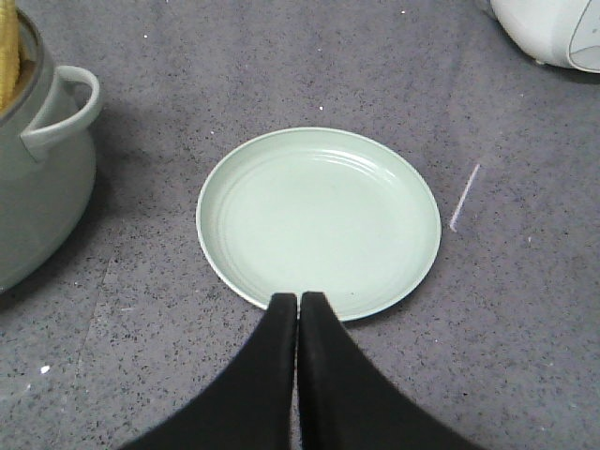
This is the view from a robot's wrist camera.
The camera is staying still. Which way should the pot at x=47, y=145 move so it's centred from side to side in the photo?
right
Going by the image alone, is the green plate at x=320, y=210 on the right or the left of the corn at x=9, y=22?
right
The corn at x=9, y=22 remains still. In the picture, must the pot at x=47, y=145 travel down or up to get to it?
up
Determine whether the green plate at x=320, y=210 is down or up from the corn at x=9, y=22 in the image.
down
